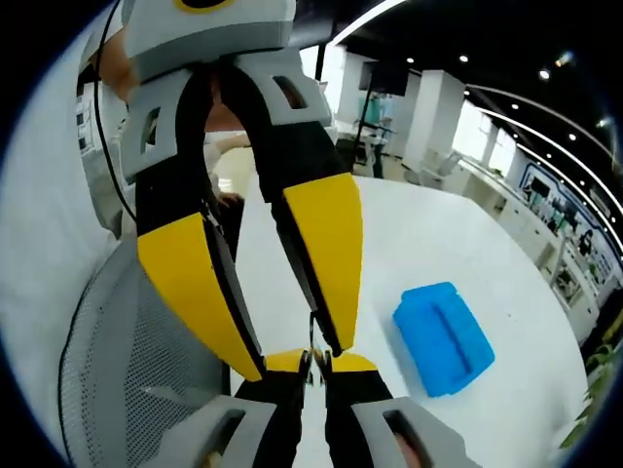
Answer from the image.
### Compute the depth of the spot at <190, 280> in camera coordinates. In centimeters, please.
approx. 5.3 cm

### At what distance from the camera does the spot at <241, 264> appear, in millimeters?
approx. 345 mm

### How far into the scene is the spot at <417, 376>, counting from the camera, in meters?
approx. 0.225 m

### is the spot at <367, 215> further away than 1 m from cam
no

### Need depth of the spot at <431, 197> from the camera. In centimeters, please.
approx. 76.0 cm

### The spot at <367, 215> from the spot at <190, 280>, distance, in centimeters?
approx. 52.4 cm

